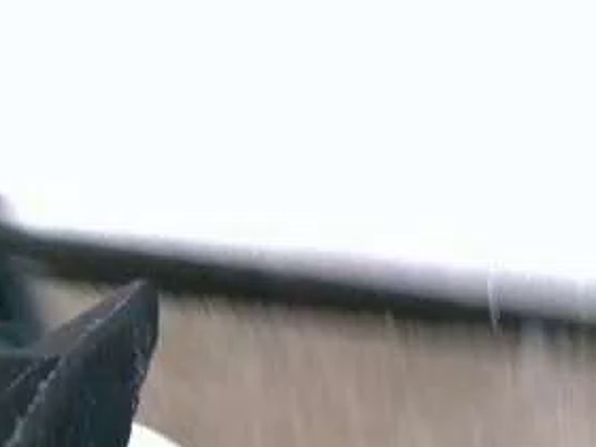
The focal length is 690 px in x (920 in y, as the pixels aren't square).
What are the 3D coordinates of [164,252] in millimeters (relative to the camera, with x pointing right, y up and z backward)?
(-113, -20, -617)

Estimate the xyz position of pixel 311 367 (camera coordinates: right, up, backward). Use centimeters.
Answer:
(1.4, -9.4, -60.2)

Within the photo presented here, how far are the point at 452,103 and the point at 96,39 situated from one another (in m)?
0.245

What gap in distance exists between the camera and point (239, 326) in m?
0.627

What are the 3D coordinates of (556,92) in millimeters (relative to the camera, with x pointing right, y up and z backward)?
(174, 66, -451)

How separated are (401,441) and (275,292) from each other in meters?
0.150

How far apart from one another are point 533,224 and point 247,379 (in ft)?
0.851

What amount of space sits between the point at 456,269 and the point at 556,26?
0.636 ft

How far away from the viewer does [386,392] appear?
1.917ft

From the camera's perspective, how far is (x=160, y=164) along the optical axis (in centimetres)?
55.9

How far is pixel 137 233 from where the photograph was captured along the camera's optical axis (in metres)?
0.615

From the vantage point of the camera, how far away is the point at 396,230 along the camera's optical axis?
21.96 inches

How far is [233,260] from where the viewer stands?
61.2 centimetres

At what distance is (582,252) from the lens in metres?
0.536

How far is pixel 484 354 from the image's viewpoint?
59.0cm

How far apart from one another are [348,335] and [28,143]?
284mm

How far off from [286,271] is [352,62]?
18.4 centimetres

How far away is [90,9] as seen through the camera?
18.92 inches
